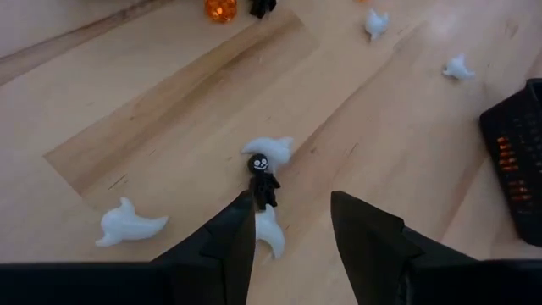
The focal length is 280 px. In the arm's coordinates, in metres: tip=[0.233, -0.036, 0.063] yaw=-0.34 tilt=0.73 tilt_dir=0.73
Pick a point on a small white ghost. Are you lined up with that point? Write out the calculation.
Small white ghost: at (456, 70)
Where the gripper would land if lowered straight down: (244, 213)
Gap right in the picture ≈ 0.213 m
Gap up in the picture ≈ 0.147 m
Picture right, in the arm's axes = (cos(yaw), sin(yaw)) = (cos(-0.34), sin(-0.34)) = (0.943, -0.333)
Picture up, in the arm's axes = (-sin(yaw), cos(yaw)) = (0.333, 0.943)
Move = gap right × picture right + gap up × picture up = 0.213 × (0.943, -0.333) + 0.147 × (0.333, 0.943) = (0.250, 0.068) m
Target = tip + move = (0.233, -0.036) + (0.250, 0.068) = (0.483, 0.032) m
Distance to move = √(0.250² + 0.068²) = 0.259 m
Lined up (within 0.02 m)? 0.259 ≥ 0.02, so no
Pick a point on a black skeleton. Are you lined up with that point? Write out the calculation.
Black skeleton: at (264, 183)
Where the gripper would land if lowered straight down: (244, 213)
Gap right in the picture ≈ 0.009 m
Gap up in the picture ≈ 0.019 m
Picture right, in the arm's axes = (cos(yaw), sin(yaw)) = (cos(-0.34), sin(-0.34)) = (0.943, -0.333)
Picture up, in the arm's axes = (-sin(yaw), cos(yaw)) = (0.333, 0.943)
Move = gap right × picture right + gap up × picture up = 0.009 × (0.943, -0.333) + 0.019 × (0.333, 0.943) = (0.015, 0.015) m
Target = tip + move = (0.233, -0.036) + (0.015, 0.015) = (0.248, -0.021) m
Distance to move = √(0.015² + 0.015²) = 0.021 m
Lined up (within 0.02 m)? 0.021 ≥ 0.02, so no
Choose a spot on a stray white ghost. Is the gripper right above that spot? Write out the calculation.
Stray white ghost: at (124, 227)
Where the gripper would land if lowered straight down: (244, 213)
Gap right in the picture ≈ -0.067 m
Gap up in the picture ≈ -0.009 m
Picture right, in the arm's axes = (cos(yaw), sin(yaw)) = (cos(-0.34), sin(-0.34)) = (0.943, -0.333)
Picture up, in the arm's axes = (-sin(yaw), cos(yaw)) = (0.333, 0.943)
Move = gap right × picture right + gap up × picture up = -0.067 × (0.943, -0.333) + (-0.009) × (0.333, 0.943) = (-0.066, 0.014) m
Target = tip + move = (0.233, -0.036) + (-0.066, 0.014) = (0.167, -0.022) m
Distance to move = √((-0.066)² + 0.014²) = 0.067 m
Lined up (within 0.02 m)? 0.067 ≥ 0.02, so no
